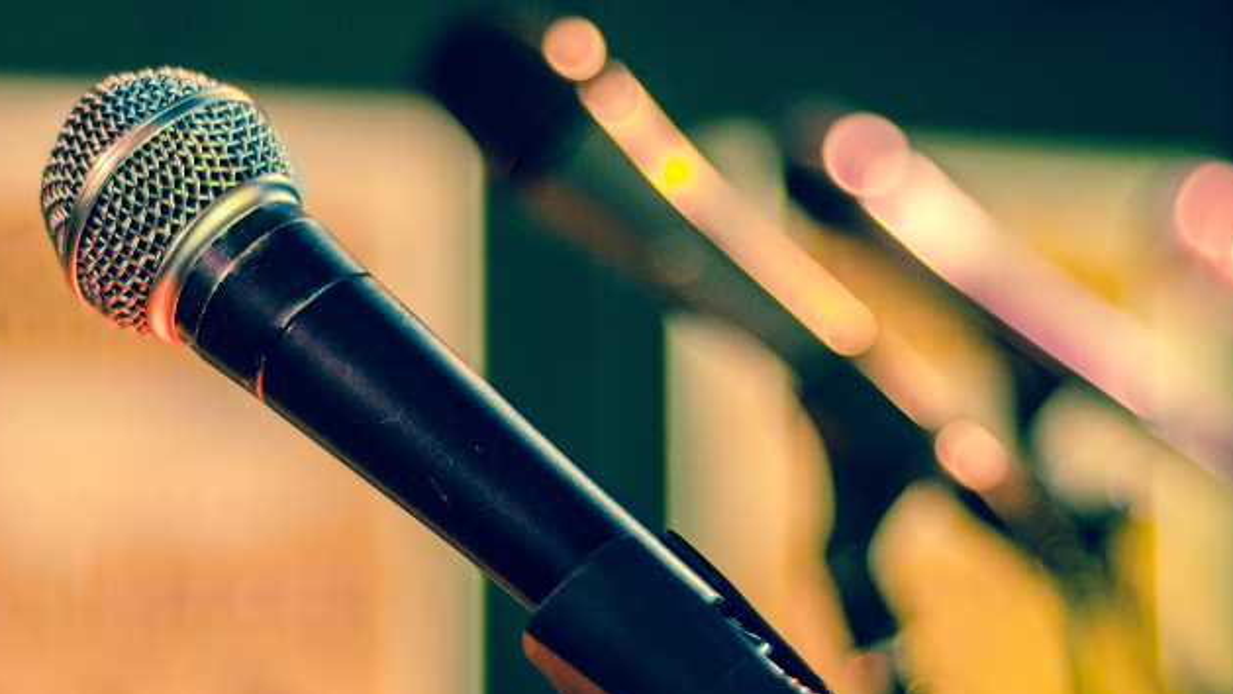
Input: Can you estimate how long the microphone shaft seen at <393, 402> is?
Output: 4.5 in.
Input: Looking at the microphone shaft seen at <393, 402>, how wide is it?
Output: 1.1 in.
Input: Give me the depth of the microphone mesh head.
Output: 10.2 in.
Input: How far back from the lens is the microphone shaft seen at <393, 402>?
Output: 9.6 in.
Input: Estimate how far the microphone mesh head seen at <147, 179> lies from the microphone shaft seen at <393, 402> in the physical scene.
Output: 2.7 in.
